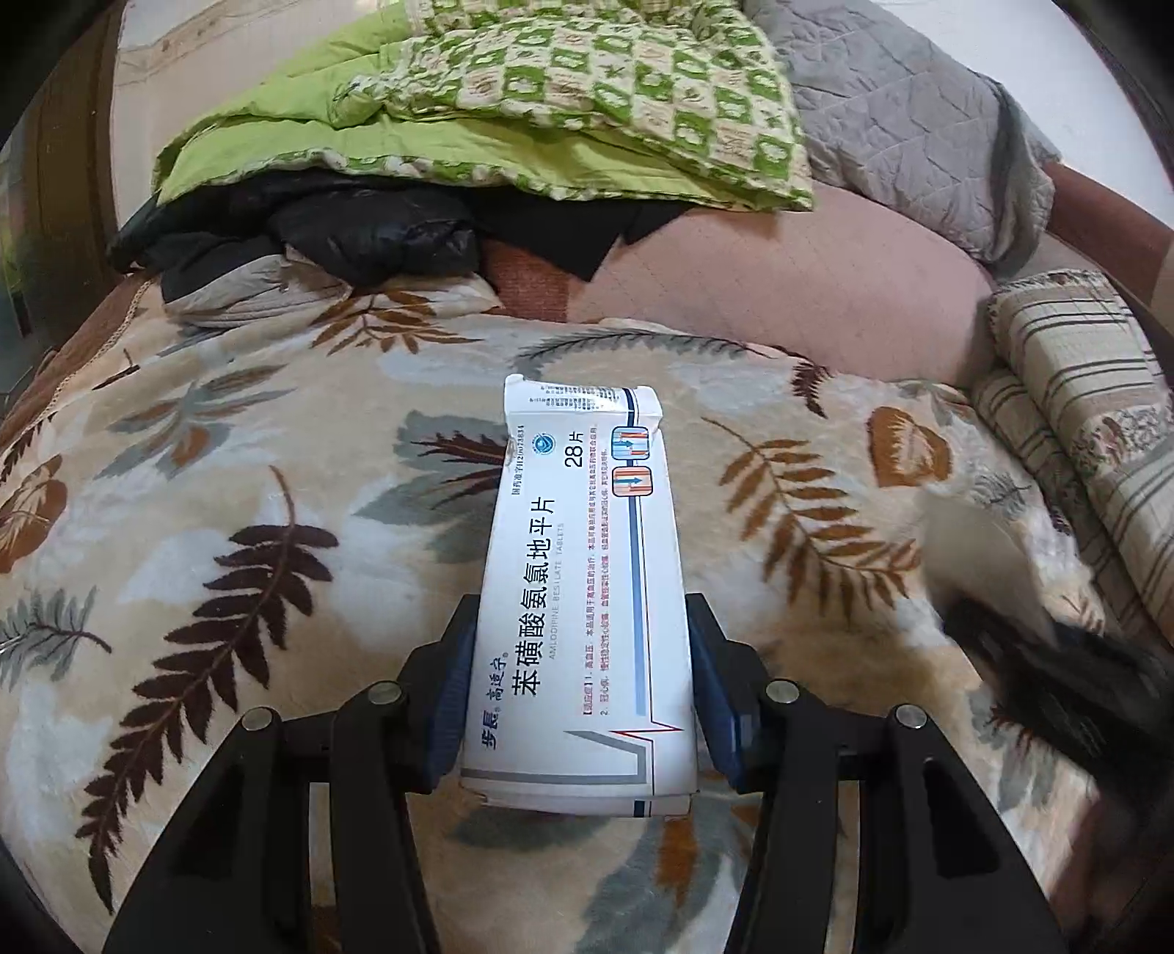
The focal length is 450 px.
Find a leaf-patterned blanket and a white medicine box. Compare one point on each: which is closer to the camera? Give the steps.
Leaf-patterned blanket: pixel (221, 514), depth ~ 17.3 cm
White medicine box: pixel (579, 572), depth ~ 10.9 cm
Compare the depths: 10.9 < 17.3
Closer: white medicine box
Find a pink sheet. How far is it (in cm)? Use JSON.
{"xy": [770, 286], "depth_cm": 39.9}
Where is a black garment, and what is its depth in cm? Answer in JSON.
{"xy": [353, 228], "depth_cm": 28.0}
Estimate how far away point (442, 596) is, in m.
0.178
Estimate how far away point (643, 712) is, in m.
0.086
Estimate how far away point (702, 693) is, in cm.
8.5
